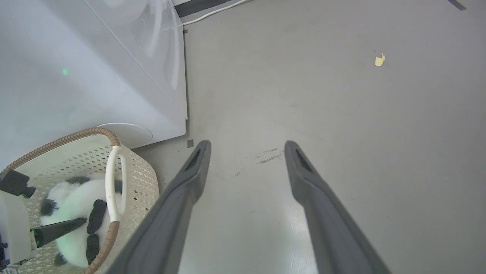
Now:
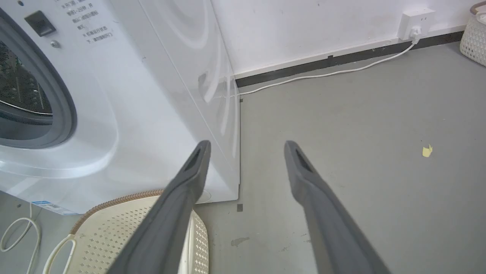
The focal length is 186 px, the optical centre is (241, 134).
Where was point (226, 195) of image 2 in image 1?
[171, 132]
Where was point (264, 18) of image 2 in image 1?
out of view
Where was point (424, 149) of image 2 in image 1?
[377, 58]
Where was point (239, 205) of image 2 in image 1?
[189, 141]
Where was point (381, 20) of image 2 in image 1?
out of view
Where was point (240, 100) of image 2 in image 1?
[184, 31]
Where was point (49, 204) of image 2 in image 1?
out of view
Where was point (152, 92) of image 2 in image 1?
out of view
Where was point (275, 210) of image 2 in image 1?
[228, 139]
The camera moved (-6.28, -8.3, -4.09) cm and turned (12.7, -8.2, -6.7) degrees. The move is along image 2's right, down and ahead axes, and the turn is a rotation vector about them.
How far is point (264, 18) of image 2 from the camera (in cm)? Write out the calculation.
Match in image 1: out of view, so can't triangulate
Depth by eye ≈ 63.4 cm
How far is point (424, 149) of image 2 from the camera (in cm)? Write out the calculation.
Match in image 1: (377, 58)
Lens distortion: too large to triangulate
Depth by eye ≈ 46.7 cm
